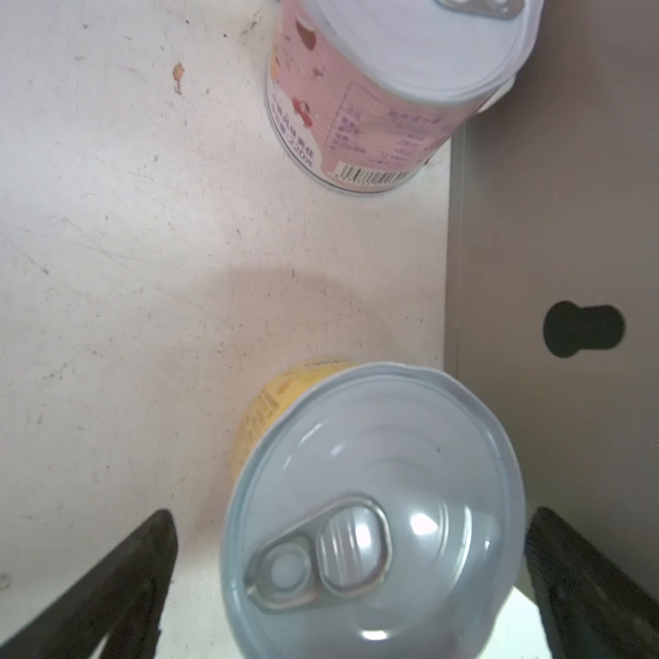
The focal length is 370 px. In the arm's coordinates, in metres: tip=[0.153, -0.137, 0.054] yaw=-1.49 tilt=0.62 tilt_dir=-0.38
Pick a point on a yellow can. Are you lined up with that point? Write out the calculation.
Yellow can: pixel (378, 456)
Where the gripper would land, going straight down: (346, 536)
Gap right in the picture ≈ 0.003 m
Gap up in the picture ≈ 0.022 m
Picture right, in the arm's axes = (cos(yaw), sin(yaw)) = (cos(-1.49), sin(-1.49)) = (0.081, -0.997)
Picture up, in the arm's axes = (-sin(yaw), cos(yaw)) = (0.997, 0.081)
Move = gap right * picture right + gap up * picture up = 0.003 * (0.081, -0.997) + 0.022 * (0.997, 0.081) = (0.022, -0.001) m
Goal = tip + move = (0.153, -0.137) + (0.022, -0.001) = (0.175, -0.138) m
Distance to move = sqrt(0.022^2 + (-0.001)^2) = 0.022 m
Lined up (within 0.02 m)? 0.022 >= 0.02, so no
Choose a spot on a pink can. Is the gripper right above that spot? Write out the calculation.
Pink can: pixel (367, 103)
Where the gripper would land, going straight down: (346, 536)
Gap right in the picture ≈ 0.005 m
Gap up in the picture ≈ 0.106 m
Picture right, in the arm's axes = (cos(yaw), sin(yaw)) = (cos(-1.49), sin(-1.49)) = (0.081, -0.997)
Picture up, in the arm's axes = (-sin(yaw), cos(yaw)) = (0.997, 0.081)
Move = gap right * picture right + gap up * picture up = 0.005 * (0.081, -0.997) + 0.106 * (0.997, 0.081) = (0.106, 0.004) m
Goal = tip + move = (0.153, -0.137) + (0.106, 0.004) = (0.259, -0.133) m
Distance to move = sqrt(0.106^2 + 0.004^2) = 0.106 m
Lined up (within 0.02 m)? 0.106 >= 0.02, so no
